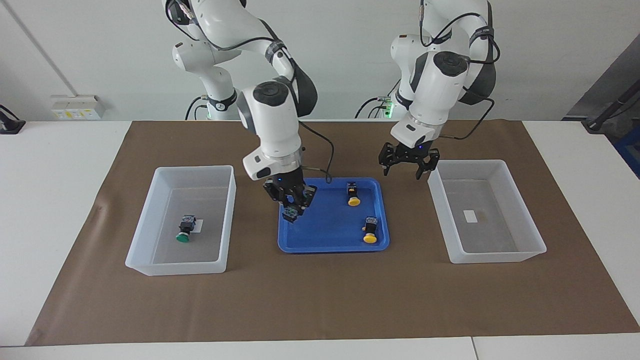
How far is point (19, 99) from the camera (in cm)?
182.5
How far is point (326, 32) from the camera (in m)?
1.602
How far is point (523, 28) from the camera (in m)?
1.622
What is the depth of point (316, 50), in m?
1.681
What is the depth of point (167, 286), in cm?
84.8
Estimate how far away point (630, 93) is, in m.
1.135
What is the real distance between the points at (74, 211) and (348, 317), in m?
0.911
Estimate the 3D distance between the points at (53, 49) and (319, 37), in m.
1.390
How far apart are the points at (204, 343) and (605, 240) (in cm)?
122.7
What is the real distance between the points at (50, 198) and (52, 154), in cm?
20.5
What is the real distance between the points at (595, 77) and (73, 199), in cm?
277.3
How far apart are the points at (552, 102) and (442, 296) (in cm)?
191.8
